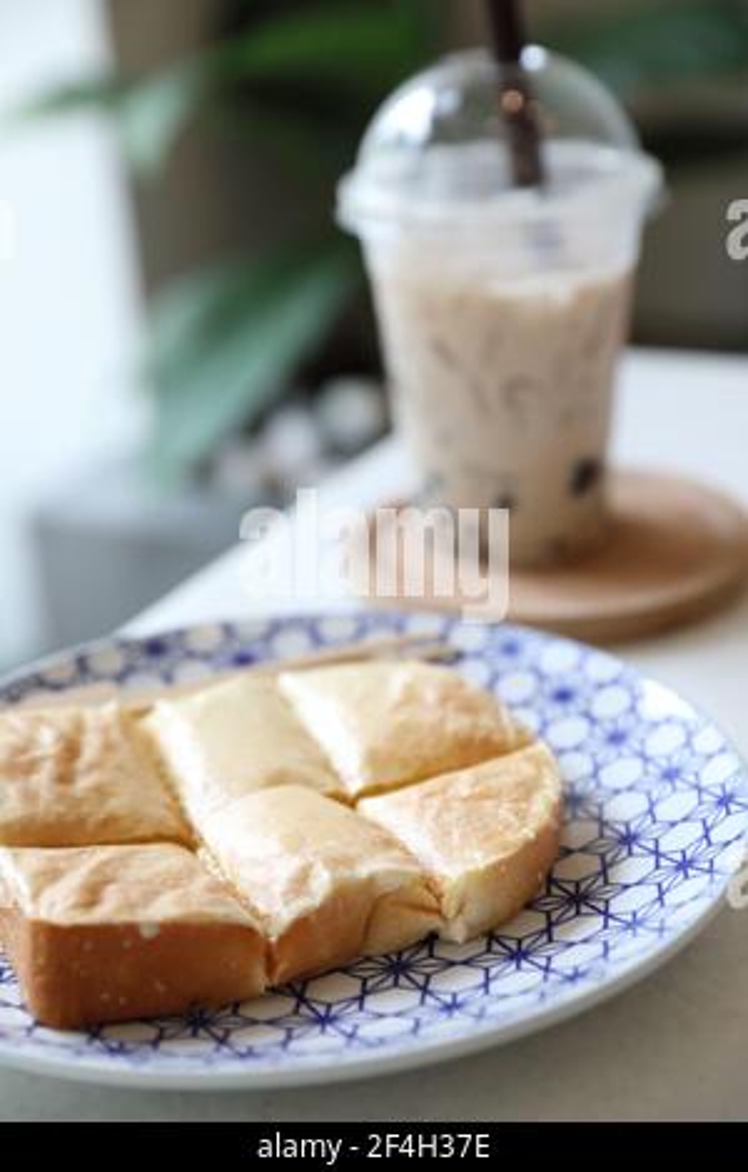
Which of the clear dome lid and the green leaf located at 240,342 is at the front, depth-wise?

Should be the clear dome lid.

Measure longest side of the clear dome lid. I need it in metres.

0.089 metres.

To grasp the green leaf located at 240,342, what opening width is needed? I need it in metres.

Looks like 0.075 metres.

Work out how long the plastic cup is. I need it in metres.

Around 0.153 metres, longest side.

